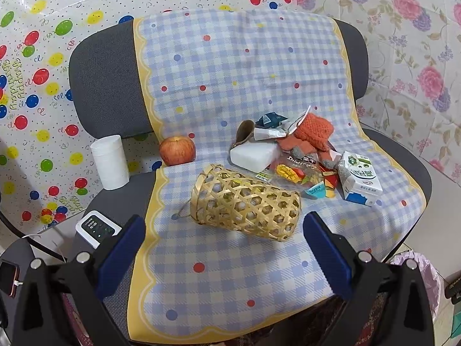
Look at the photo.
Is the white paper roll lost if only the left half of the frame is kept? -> No.
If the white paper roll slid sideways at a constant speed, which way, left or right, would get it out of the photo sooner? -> Left.
